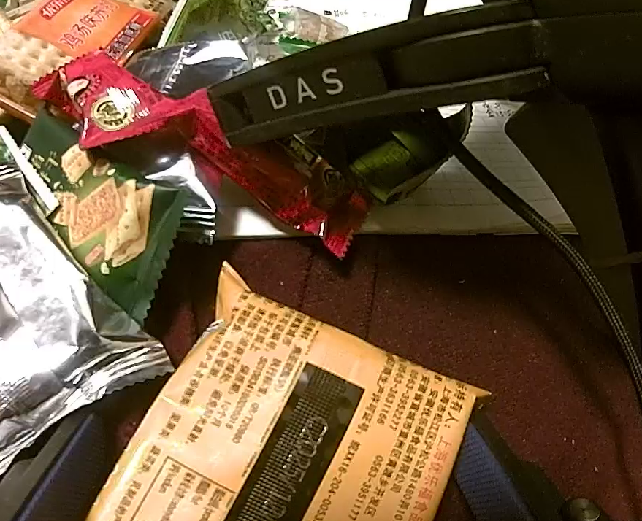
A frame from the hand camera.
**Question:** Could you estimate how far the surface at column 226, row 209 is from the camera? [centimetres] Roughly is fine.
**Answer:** 15 cm

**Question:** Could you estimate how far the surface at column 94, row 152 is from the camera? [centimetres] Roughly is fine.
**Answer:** 13 cm

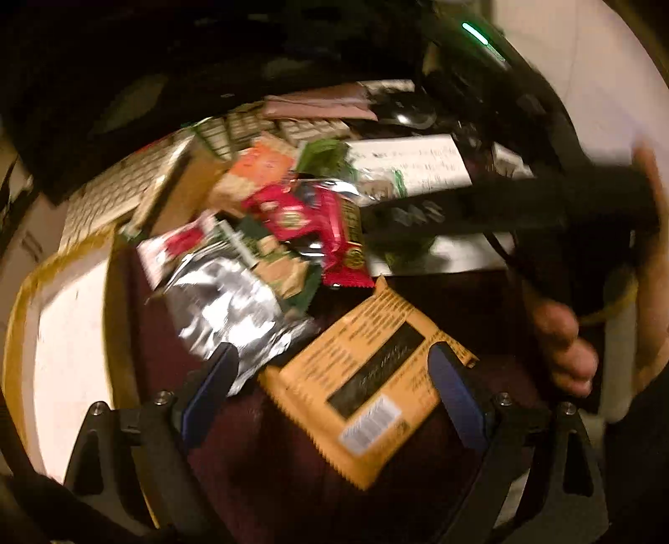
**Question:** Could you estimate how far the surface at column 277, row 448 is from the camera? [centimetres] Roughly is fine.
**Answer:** 12 cm

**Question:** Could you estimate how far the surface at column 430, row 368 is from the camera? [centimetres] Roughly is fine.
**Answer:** 11 cm

